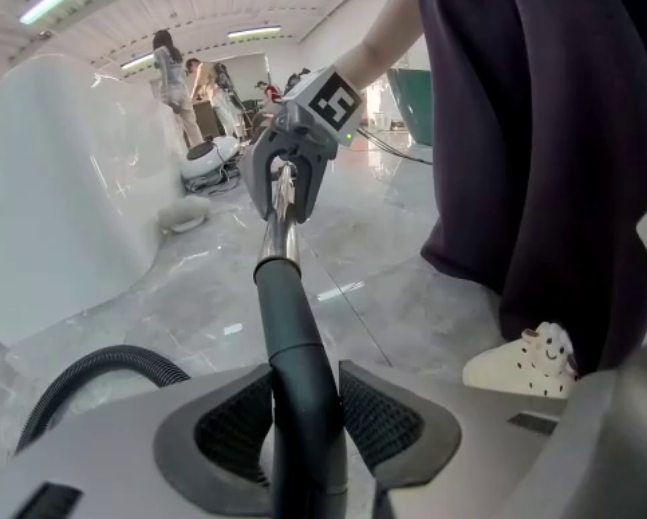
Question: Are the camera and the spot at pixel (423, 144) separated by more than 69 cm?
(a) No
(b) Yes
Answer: (b)

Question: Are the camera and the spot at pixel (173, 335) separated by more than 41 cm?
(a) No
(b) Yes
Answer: (a)

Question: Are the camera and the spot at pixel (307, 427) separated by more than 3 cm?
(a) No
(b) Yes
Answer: (b)

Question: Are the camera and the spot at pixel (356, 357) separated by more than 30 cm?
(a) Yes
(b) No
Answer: (b)

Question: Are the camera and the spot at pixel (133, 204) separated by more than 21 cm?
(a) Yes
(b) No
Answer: (a)

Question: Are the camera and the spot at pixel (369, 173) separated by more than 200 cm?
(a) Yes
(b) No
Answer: (b)

